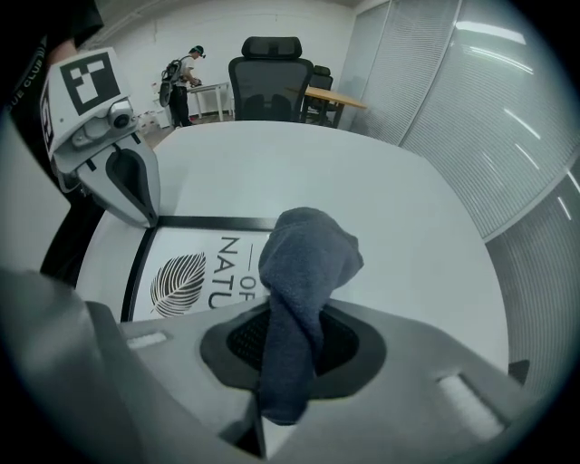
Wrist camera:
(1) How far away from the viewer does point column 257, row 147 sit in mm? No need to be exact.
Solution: 250 mm.
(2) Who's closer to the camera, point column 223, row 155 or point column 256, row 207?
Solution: Point column 256, row 207.
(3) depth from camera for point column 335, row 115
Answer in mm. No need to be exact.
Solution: 1317 mm.
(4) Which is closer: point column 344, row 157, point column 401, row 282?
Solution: Point column 401, row 282.
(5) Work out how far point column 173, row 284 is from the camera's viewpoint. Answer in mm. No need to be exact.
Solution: 107 mm.
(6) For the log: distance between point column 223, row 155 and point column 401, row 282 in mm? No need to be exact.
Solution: 348 mm.
